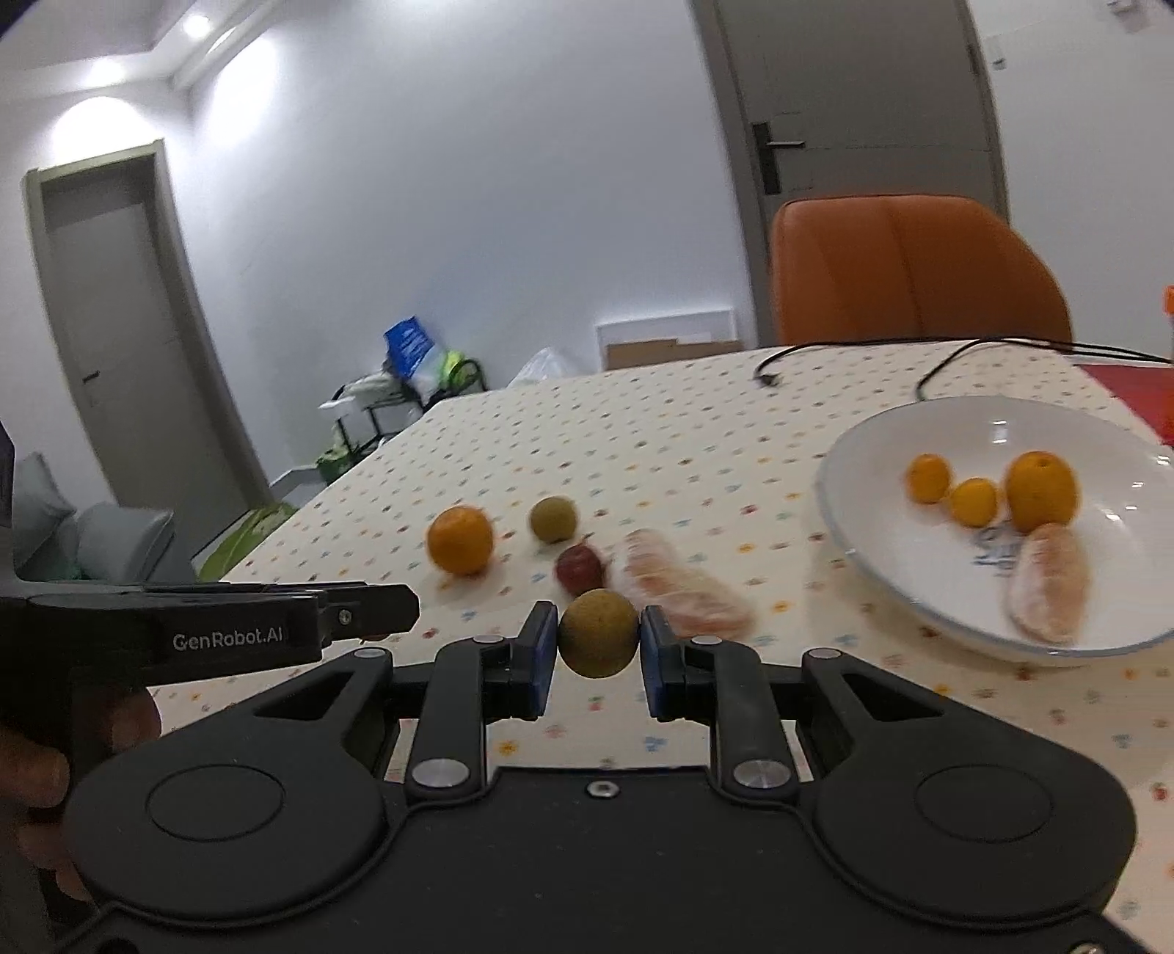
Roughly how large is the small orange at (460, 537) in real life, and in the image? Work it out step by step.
Physical size ≈ 3.8 cm
Edge pixels: (460, 505), (460, 574)
Size in the image = 574 - 505 = 69 px
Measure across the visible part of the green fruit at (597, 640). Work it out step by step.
Physical size ≈ 2.1 cm
Edge pixels: (597, 589), (597, 677)
Size in the image = 677 - 589 = 88 px
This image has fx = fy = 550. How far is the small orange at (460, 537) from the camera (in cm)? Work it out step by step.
Distance from the camera = focal length × physical size / size in the image = 550 × 3.8 / 69 = 30.3 cm
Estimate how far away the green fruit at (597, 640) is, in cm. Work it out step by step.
Distance from the camera = focal length × physical size / size in the image = 550 × 2.1 / 88 = 13.1 cm
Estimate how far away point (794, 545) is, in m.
0.255
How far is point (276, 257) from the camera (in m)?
1.961
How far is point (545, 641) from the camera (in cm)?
11.1
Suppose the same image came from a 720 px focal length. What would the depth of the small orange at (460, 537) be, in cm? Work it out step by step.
Distance from the camera = focal length × physical size / size in the image = 720 × 3.8 / 69 = 39.7 cm
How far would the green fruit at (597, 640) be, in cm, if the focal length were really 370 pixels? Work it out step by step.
Distance from the camera = focal length × physical size / size in the image = 370 × 2.1 / 88 = 8.8 cm
